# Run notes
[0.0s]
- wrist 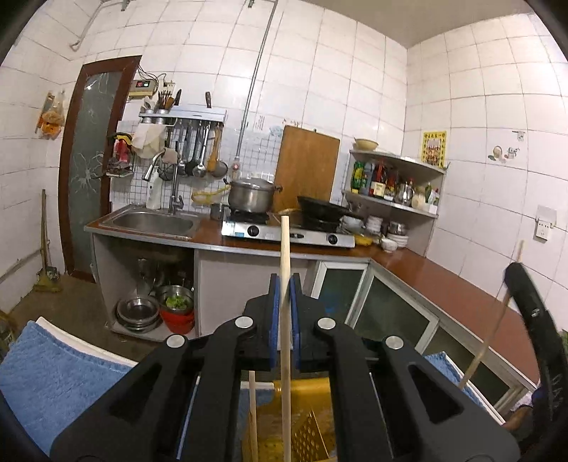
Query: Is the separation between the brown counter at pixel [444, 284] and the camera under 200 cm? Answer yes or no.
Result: yes
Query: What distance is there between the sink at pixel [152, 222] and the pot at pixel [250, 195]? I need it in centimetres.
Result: 55.1 cm
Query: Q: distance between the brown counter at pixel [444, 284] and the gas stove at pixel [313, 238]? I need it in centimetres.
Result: 74.7 cm
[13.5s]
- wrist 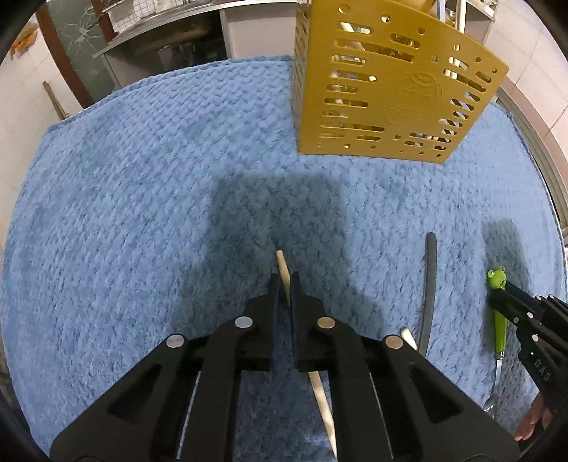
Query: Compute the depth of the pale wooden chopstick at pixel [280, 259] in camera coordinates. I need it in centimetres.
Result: 13.3 cm
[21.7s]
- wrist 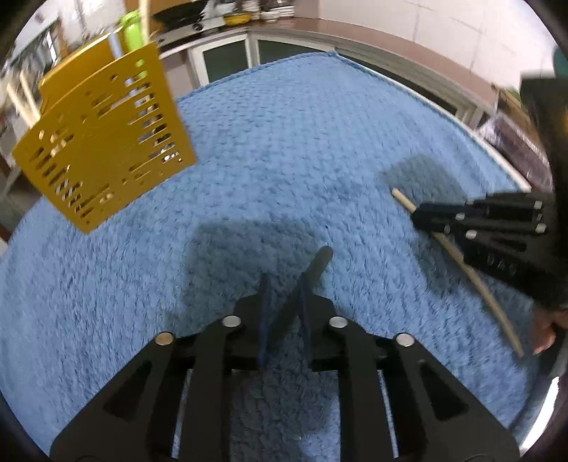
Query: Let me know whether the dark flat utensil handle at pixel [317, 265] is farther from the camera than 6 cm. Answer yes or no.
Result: yes
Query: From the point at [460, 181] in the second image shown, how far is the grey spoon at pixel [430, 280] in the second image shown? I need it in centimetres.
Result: 11.5 cm
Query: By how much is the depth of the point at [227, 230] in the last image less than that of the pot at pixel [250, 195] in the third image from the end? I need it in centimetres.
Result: 92.4 cm
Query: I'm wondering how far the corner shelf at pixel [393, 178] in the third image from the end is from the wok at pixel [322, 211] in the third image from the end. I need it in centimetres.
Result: 72.8 cm
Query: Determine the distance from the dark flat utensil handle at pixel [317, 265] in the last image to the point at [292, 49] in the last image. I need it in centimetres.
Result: 93.8 cm
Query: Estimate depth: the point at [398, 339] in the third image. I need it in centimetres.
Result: 6.4 cm
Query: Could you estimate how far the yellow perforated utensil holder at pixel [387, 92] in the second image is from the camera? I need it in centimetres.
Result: 10.6 cm
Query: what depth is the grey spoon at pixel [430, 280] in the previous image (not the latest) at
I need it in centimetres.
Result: 12.8 cm
